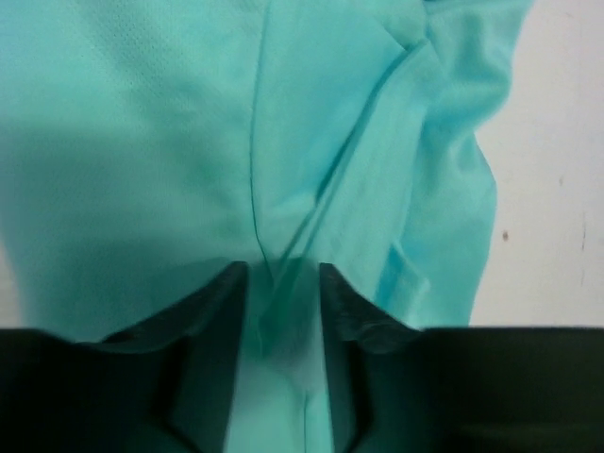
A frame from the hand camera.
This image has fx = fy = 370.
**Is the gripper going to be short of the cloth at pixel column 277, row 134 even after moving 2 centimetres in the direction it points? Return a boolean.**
true

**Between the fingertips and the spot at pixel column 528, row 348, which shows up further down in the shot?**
the spot at pixel column 528, row 348

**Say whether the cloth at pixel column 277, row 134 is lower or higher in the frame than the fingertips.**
higher

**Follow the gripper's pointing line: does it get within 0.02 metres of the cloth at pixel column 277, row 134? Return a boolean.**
false

